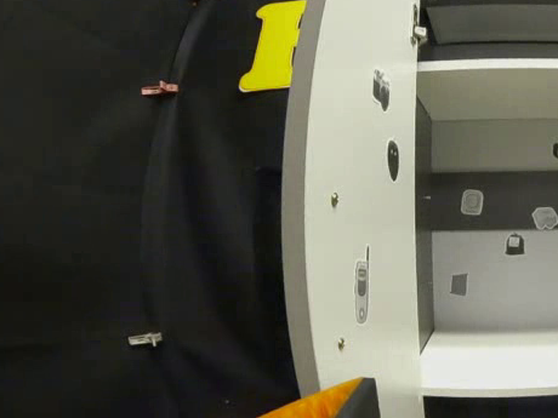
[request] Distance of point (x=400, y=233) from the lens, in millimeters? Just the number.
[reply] 373
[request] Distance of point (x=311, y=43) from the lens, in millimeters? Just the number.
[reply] 210
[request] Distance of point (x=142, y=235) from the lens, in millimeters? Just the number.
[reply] 1022
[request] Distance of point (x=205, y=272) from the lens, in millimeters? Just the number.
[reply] 1008
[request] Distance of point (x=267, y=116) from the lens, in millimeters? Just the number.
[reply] 987
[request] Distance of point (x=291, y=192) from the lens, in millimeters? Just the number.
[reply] 209
